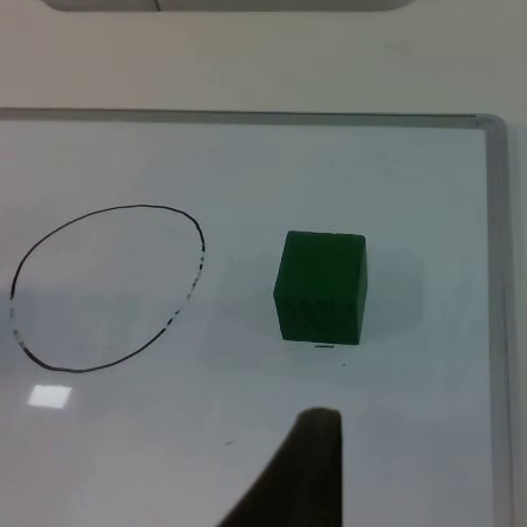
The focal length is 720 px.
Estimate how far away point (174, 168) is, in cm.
56.2
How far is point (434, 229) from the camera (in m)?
0.505
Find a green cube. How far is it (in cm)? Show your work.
Pixel: (321, 286)
Opposite edges: (317, 342), (323, 232)
Size in pixels = √((323 − 317)² + (342 − 232)²) = 110 px
Real size ≈ 6.8 cm
Depth = focal length × real size ÷ size in pixels = 720 × 6.8 ÷ 110 = 44.5 cm
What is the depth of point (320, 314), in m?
0.422
